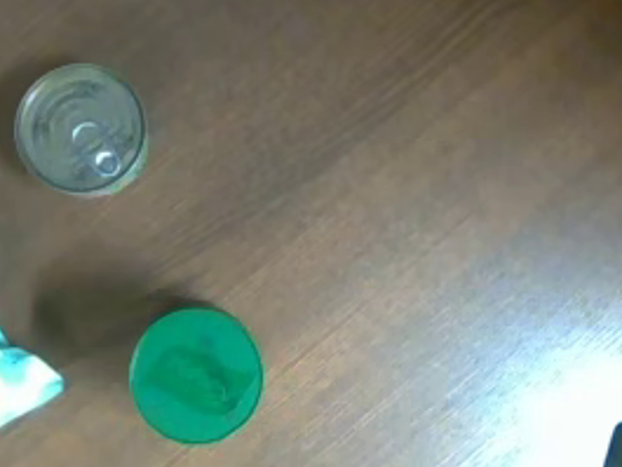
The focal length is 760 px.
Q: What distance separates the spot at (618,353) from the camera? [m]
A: Roughly 0.489 meters.
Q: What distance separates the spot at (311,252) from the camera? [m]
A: Roughly 0.467 meters.
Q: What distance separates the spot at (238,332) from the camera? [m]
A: Roughly 0.376 meters.
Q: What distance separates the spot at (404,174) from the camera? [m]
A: Roughly 0.479 meters.
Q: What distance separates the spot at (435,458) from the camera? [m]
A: Roughly 0.469 meters.
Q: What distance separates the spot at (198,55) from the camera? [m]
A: Roughly 0.466 meters.
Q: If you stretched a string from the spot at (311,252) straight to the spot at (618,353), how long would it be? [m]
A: Roughly 0.195 meters.
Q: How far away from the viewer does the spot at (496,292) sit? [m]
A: Roughly 0.481 meters.
